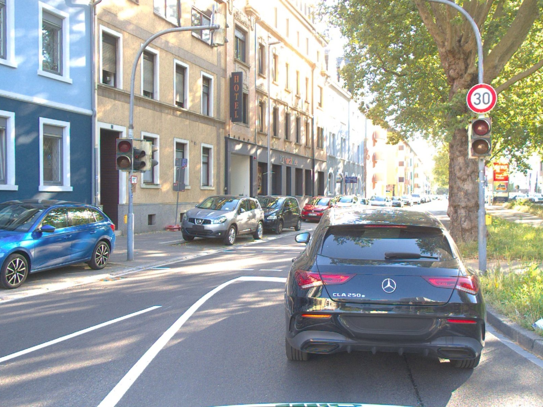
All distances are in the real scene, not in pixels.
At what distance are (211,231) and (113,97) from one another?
20.2 ft

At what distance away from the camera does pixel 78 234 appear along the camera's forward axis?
11943 mm

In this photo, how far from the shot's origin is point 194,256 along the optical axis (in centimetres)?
1565

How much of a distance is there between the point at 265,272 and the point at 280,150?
2615 cm

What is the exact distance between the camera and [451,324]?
168 inches

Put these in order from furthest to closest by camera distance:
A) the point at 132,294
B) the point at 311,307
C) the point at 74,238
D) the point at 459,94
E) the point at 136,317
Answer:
the point at 459,94
the point at 74,238
the point at 132,294
the point at 136,317
the point at 311,307

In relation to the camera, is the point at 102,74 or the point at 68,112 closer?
the point at 68,112

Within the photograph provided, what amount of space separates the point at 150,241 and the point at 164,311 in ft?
37.0

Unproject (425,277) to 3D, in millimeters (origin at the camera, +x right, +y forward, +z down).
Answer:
(1222, 4324, 563)

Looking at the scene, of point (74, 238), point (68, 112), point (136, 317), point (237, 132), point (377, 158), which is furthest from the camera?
point (377, 158)

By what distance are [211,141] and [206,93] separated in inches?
92.2

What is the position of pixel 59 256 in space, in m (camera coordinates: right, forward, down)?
(-4.33, 11.40, 1.04)

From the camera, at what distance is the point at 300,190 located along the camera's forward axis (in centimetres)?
4205

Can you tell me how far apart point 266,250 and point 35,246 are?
725cm

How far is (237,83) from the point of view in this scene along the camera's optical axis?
2903 centimetres

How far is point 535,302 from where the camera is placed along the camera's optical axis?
6626 mm

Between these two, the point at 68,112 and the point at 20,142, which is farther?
the point at 68,112

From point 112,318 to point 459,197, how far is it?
11.8 m

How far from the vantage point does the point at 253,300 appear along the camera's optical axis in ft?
27.5

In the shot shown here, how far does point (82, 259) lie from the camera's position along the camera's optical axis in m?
12.2

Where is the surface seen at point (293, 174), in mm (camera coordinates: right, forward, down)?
(1613, 39679, -2004)

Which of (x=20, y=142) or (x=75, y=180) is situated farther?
(x=75, y=180)

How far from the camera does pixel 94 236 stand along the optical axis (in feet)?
40.8
